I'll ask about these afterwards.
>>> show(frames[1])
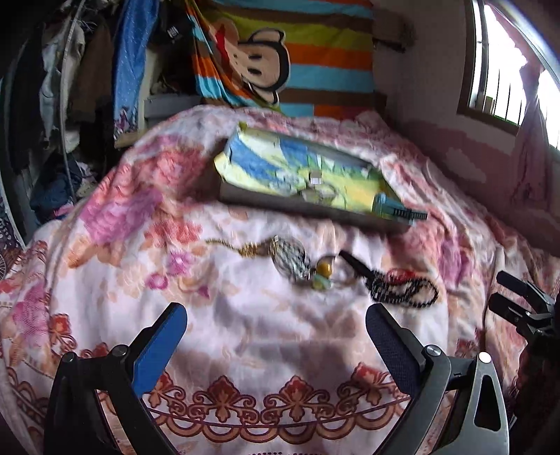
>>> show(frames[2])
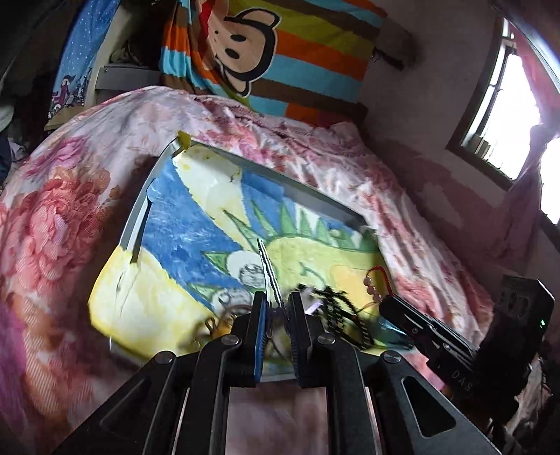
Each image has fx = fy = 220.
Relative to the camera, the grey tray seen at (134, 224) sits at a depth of 5.7 in.
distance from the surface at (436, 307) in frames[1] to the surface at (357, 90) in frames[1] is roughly 71.4 in
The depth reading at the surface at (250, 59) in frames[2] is 38.3 in.
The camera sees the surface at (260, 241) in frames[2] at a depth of 9.6 in.
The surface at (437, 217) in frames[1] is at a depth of 14.8 in.
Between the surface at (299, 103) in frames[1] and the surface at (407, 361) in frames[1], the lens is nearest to the surface at (407, 361) in frames[1].
